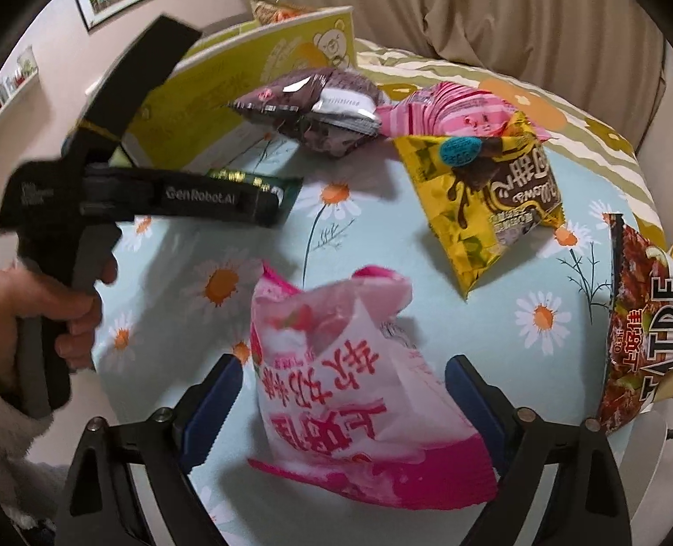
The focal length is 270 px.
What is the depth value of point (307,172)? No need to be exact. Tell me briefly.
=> In camera coordinates, point (307,172) has a depth of 21 centimeters.
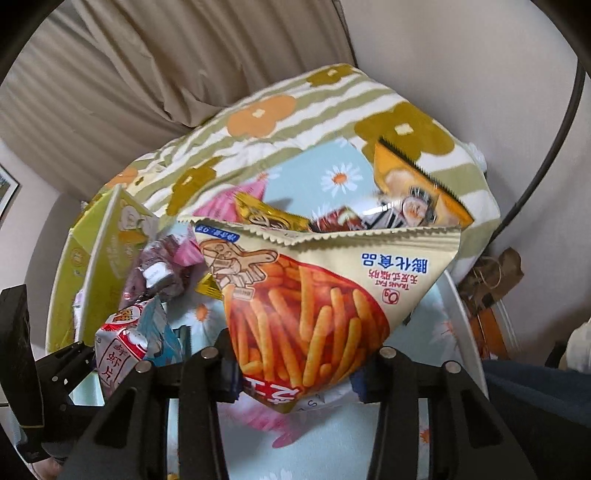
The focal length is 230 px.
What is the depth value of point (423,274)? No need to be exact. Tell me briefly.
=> In camera coordinates, point (423,274) has a depth of 7 centimeters.
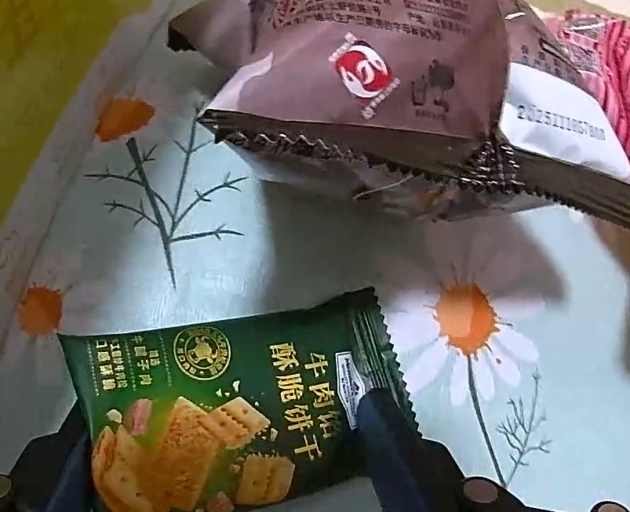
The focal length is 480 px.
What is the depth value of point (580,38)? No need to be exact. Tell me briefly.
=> In camera coordinates, point (580,38) has a depth of 14 centimeters.
